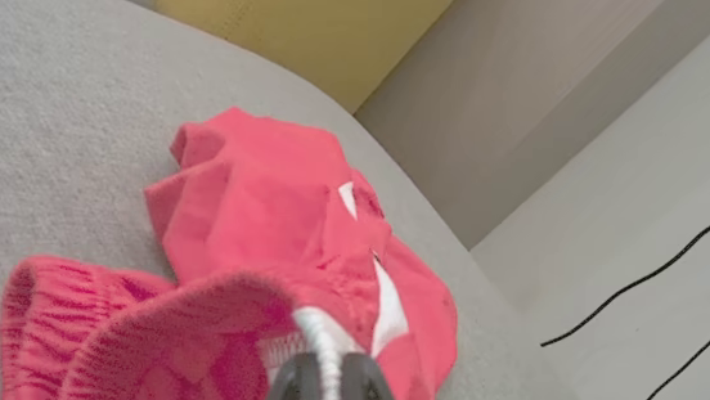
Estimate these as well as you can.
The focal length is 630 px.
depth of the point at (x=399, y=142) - 88.9 centimetres.
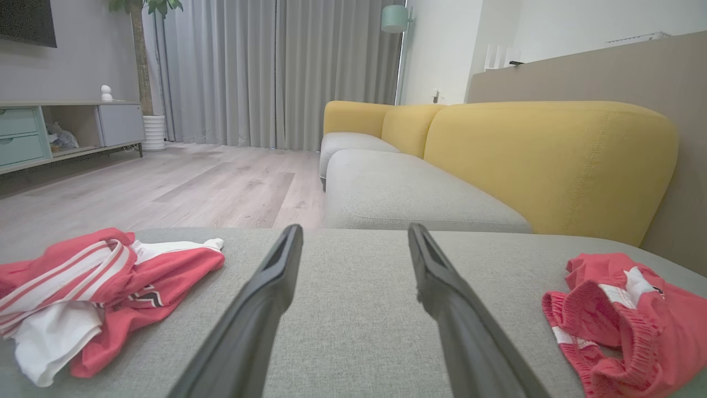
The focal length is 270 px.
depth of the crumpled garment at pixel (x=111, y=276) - 23.5 centimetres.
